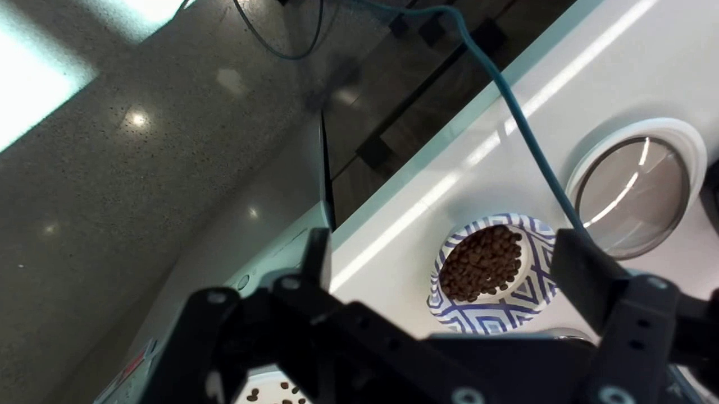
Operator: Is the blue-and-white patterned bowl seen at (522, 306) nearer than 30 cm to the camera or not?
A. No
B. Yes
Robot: A. No
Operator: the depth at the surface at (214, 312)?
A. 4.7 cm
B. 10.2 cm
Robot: B. 10.2 cm
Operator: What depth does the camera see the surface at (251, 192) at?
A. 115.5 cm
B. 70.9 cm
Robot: A. 115.5 cm
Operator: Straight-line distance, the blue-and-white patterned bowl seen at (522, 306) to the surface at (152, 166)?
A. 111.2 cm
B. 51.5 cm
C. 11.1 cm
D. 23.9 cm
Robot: A. 111.2 cm
